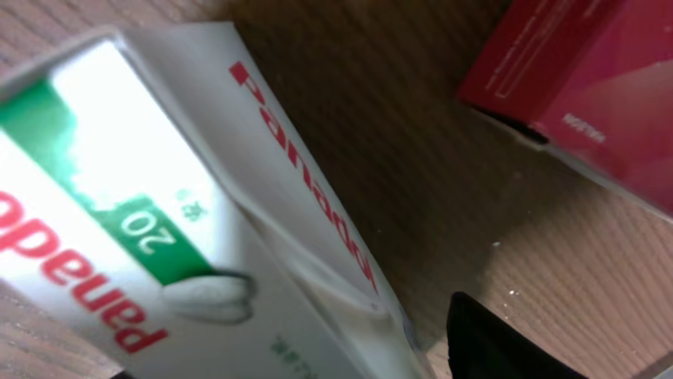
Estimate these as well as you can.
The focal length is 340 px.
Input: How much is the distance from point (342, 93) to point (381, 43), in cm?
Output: 1.4 cm
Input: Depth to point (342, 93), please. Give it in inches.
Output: 3.1 in
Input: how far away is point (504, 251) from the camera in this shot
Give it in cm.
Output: 10.7 cm
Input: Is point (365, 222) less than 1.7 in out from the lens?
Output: no
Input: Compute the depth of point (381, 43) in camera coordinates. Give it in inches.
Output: 3.0 in
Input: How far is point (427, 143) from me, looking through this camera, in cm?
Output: 8.7 cm
